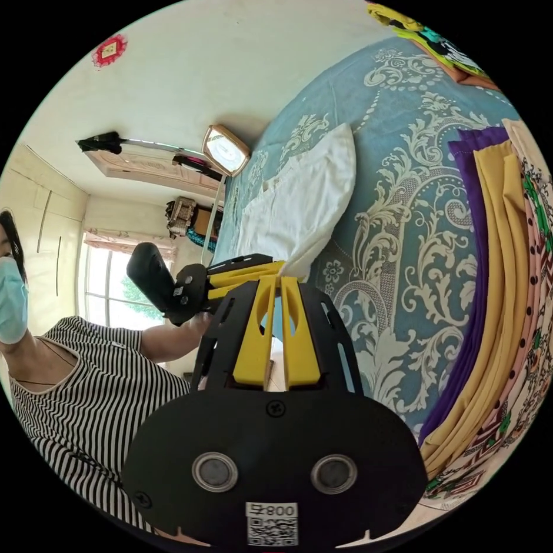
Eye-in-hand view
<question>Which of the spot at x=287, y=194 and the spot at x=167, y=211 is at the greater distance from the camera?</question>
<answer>The spot at x=167, y=211.</answer>
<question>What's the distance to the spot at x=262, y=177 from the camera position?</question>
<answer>Approx. 836 mm.</answer>
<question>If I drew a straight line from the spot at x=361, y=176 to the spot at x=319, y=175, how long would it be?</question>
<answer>Approx. 134 mm.</answer>
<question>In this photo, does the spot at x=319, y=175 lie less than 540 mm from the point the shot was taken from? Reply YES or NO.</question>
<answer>YES.</answer>
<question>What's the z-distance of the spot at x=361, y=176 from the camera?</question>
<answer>Approx. 288 mm.</answer>
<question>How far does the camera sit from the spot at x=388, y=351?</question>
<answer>Approx. 192 mm.</answer>
